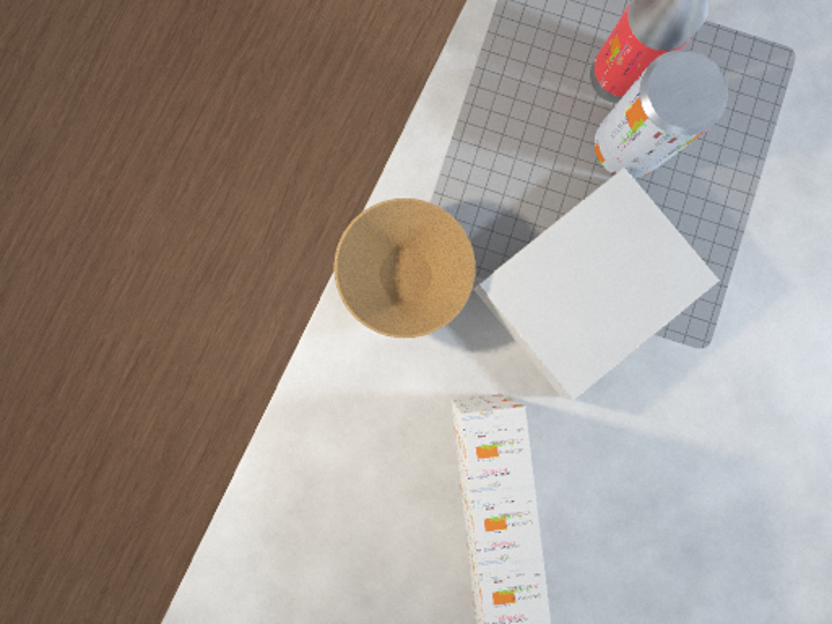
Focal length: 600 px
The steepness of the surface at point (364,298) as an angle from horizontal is 56°.
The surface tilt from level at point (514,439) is 0°.
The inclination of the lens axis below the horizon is 87°.
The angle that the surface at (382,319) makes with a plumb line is 34°.
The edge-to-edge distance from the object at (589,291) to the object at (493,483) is 4 cm.
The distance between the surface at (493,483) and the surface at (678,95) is 32 cm.
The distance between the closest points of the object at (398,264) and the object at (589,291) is 1 cm.
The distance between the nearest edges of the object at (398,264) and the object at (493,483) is 6 cm.
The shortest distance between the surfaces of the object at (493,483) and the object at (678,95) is 23 cm.
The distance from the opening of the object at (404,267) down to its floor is 5 cm.
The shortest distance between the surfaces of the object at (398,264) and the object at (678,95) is 15 cm.
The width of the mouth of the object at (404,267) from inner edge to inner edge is 11 cm.
